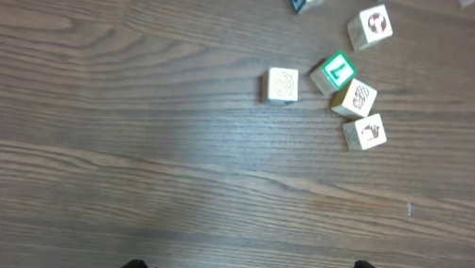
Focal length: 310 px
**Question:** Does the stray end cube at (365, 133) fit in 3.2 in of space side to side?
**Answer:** yes

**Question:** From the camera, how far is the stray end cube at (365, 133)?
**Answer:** roughly 12.4 in

